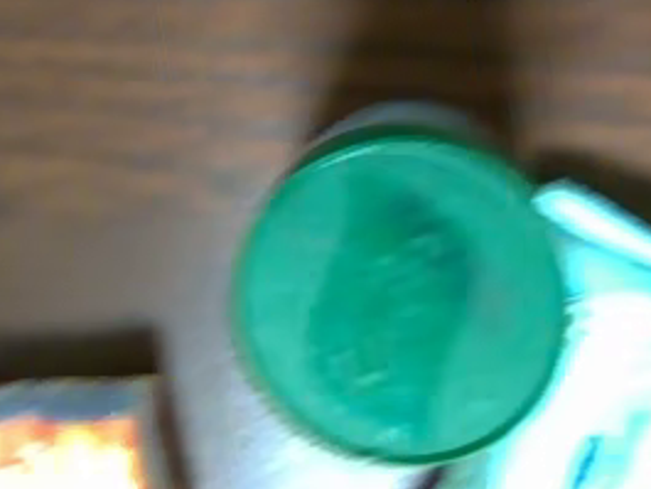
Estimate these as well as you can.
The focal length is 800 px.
**which of point (440, 303) and point (1, 460) does the camera see from farther away**
Point (1, 460).

**is the camera less than 4 inches away from point (151, 165)
Answer yes or no.**
No.

**If you stretched a string from point (421, 288) straight to point (440, 303), how long would it be, in inches?**
0.2 inches.

**From this vantage point, how far off is point (192, 448), in inches?**
10.1 inches.

**What is the distance between point (536, 13) and point (192, 448), measured point to point, in inches?**
6.6 inches.

**How far away from the viewer does point (467, 352) sit, in inches?**
6.3 inches.

**Pick the farther one: point (536, 13) or point (421, 288).**
Point (536, 13).

**how far point (467, 352) from point (151, 165)
Give it in inches.**
4.7 inches.

